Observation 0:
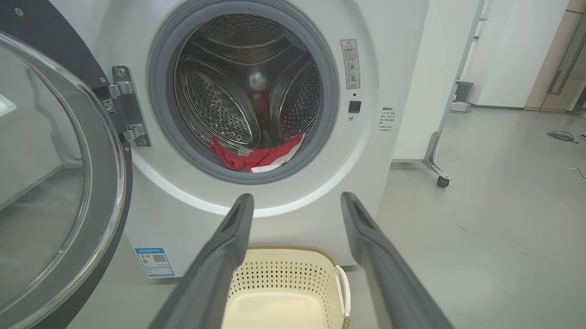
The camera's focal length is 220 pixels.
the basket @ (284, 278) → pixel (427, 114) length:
42.3in
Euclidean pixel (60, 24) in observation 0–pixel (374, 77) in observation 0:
17.8in
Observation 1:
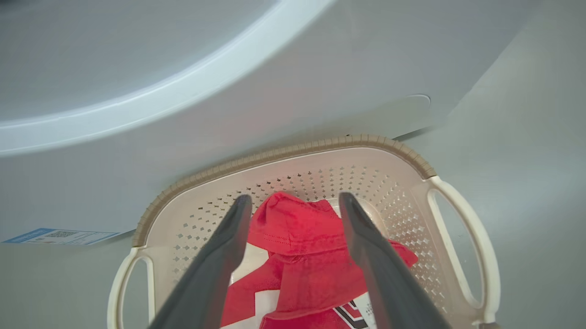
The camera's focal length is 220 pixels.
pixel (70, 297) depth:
11.3in
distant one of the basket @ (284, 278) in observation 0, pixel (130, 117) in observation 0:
the basket @ (284, 278) in observation 0
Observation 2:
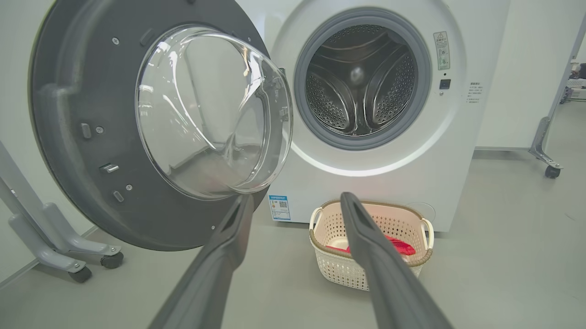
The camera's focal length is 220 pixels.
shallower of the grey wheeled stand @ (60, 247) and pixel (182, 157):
pixel (182, 157)
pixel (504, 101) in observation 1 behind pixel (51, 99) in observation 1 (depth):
11.2in
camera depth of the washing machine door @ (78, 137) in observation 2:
8.8in
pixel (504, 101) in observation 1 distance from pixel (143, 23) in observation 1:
22.6in
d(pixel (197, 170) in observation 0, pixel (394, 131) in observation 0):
16.4in
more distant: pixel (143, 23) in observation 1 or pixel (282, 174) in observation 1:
pixel (282, 174) in observation 1
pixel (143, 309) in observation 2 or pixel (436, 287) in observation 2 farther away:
pixel (436, 287) in observation 2
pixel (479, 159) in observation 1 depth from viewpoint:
14.7in
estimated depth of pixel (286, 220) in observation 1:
10.0in
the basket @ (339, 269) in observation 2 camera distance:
22.2in
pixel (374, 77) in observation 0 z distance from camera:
15.7in
